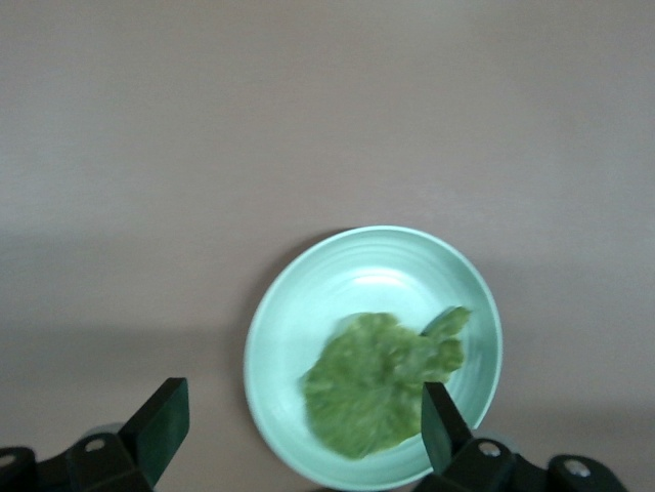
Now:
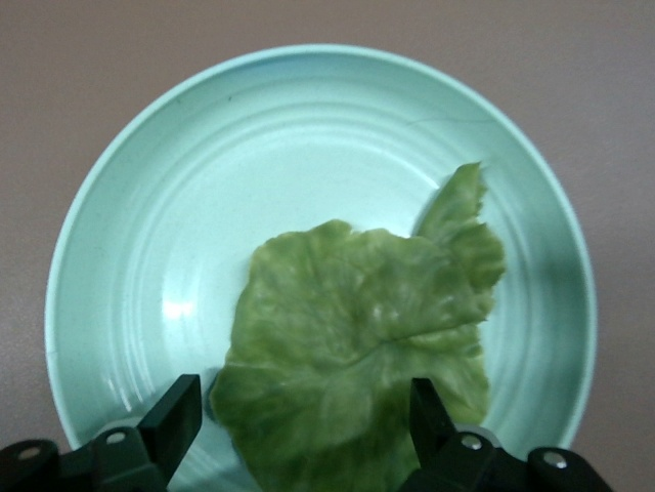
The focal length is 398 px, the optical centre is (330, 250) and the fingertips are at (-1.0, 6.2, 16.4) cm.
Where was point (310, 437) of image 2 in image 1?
[345, 415]
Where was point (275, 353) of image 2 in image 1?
[341, 371]
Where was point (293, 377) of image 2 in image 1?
[345, 386]
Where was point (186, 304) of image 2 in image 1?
[307, 333]
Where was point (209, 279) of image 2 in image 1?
[321, 324]
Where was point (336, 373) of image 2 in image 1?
[367, 390]
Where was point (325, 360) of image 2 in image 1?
[365, 382]
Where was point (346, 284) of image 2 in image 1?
[386, 349]
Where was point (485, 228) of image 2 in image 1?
[459, 344]
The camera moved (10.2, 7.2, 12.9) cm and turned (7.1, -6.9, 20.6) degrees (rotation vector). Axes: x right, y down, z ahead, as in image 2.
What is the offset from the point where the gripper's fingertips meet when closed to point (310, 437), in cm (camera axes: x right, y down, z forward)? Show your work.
In image 1: (345, 415)
Lens distortion: small
With the camera's turn undone = (345, 415) rotated by (-7.1, 6.9, -20.6) degrees = (466, 453)
Shift in x = 466 - 310 = 156 px
Pixels from centre = 466 - 330 = 136 px
Depth = (focal length * move right - pixels from centre * move ahead) / shift = (398 * 10.2 - 136 * 12.9) / 156 = (4059.6 - 1754.4) / 156 = 2305.2 / 156 = 14.8 cm
Right of the camera = (x - centre x) * depth / focal length = (310 - 330) * 14.8 / 398 = -0.7 cm
Down from the camera = (y - centre y) * depth / focal length = (437 - 250) * 14.8 / 398 = 7.0 cm
From the fingertips = (right, down, depth) - fingertips = (-0.7, 7.0, 14.8) - (-1.0, 6.2, 16.4) = (0.3, 0.8, -1.6) cm
Between the fingers? yes
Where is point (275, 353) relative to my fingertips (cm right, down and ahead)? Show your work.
In image 1: (341, 371)
Lens distortion: small
With the camera's turn undone = (341, 371) rotated by (-7.1, 6.9, -20.6) degrees = (444, 407)
Shift in x = 444 - 275 = 169 px
Pixels from centre = 444 - 330 = 114 px
Depth = (focal length * move right - pixels from centre * move ahead) / shift = (398 * 10.2 - 114 * 12.9) / 169 = (4059.6 - 1470.6) / 169 = 2589 / 169 = 15.3 cm
Right of the camera = (x - centre x) * depth / focal length = (275 - 330) * 15.3 / 398 = -2.1 cm
Down from the camera = (y - centre y) * depth / focal length = (353 - 250) * 15.3 / 398 = 4.0 cm
From the fingertips = (right, down, depth) - fingertips = (-2.1, 4.0, 15.3) - (-1.0, 6.2, 16.4) = (-1.1, -2.2, -1.1) cm
Between the fingers? no
